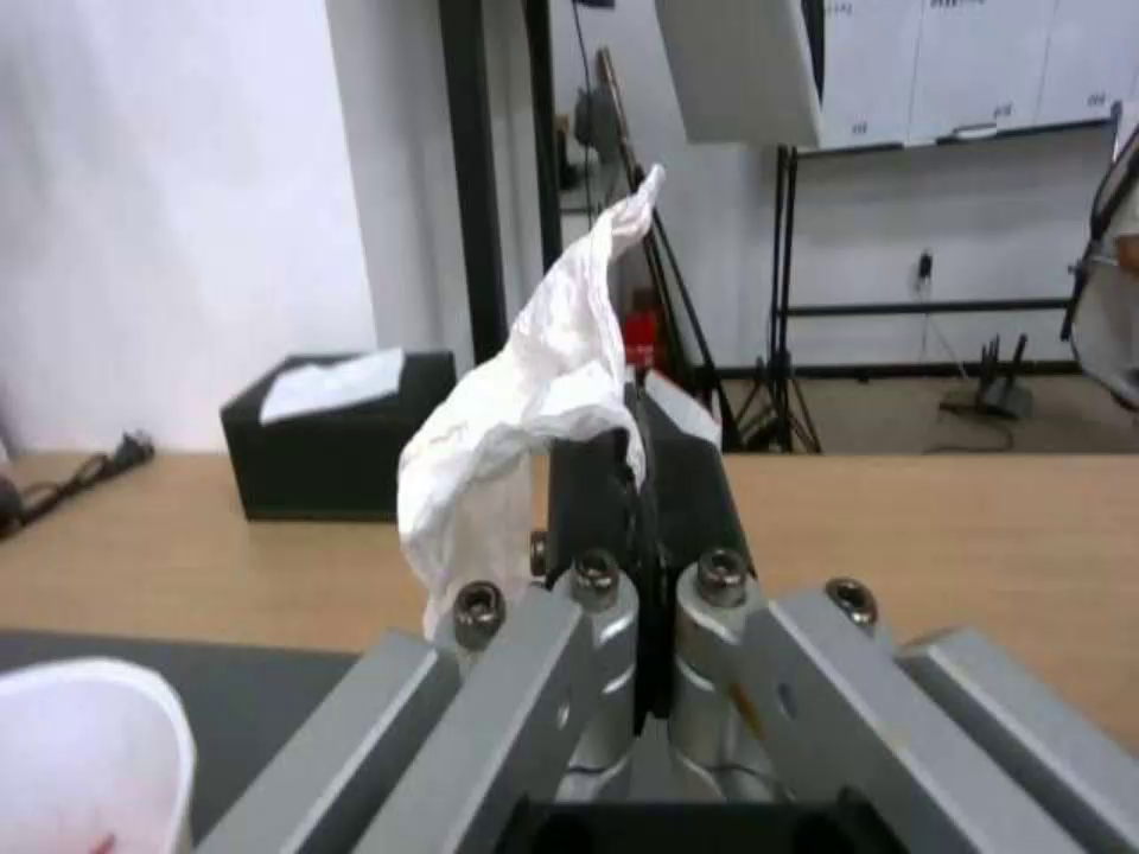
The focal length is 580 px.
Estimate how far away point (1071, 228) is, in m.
2.432
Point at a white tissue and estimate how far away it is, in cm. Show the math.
Pixel: (306, 389)
Edges: (265, 399), (401, 370)
Apparent size = √((401 - 265)² + (399 - 370)²) = 139 px
True size ≈ 12.6 cm
Distance = focal length × true size / apparent size = 580 × 12.6 / 139 = 52.6 cm
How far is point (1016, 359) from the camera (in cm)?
257.7
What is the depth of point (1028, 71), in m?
2.173
